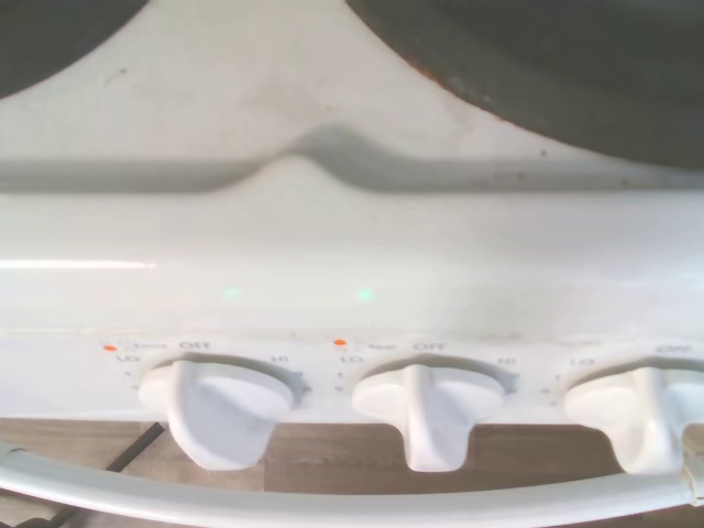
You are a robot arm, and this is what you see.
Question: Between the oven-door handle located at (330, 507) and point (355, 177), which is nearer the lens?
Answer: Point (355, 177), it seems.

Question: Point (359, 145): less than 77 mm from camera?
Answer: No

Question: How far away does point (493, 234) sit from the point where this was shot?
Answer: The camera is 16.1 cm from point (493, 234).

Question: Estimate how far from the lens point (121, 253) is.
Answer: That's 16.6 cm.

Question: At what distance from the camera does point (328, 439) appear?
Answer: Close to 108.1 cm.

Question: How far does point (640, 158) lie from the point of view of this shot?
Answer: Its depth is about 16.9 cm.

